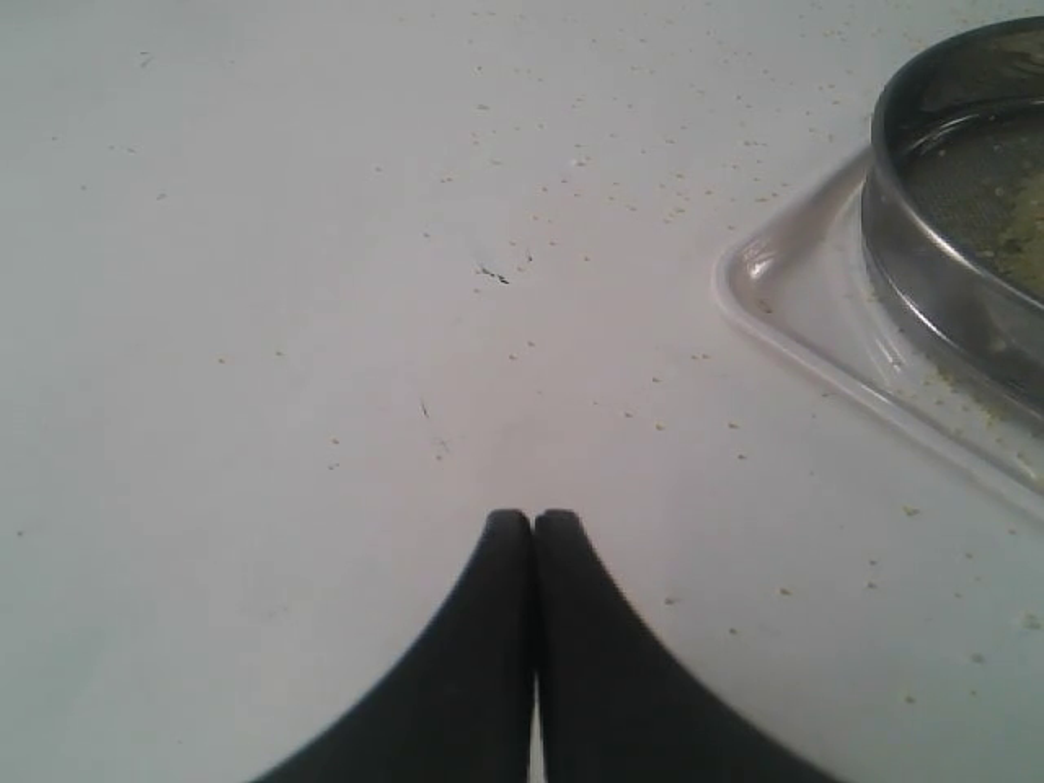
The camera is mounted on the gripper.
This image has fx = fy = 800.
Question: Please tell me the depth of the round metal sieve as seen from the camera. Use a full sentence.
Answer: The picture puts the round metal sieve at a depth of 0.32 m.

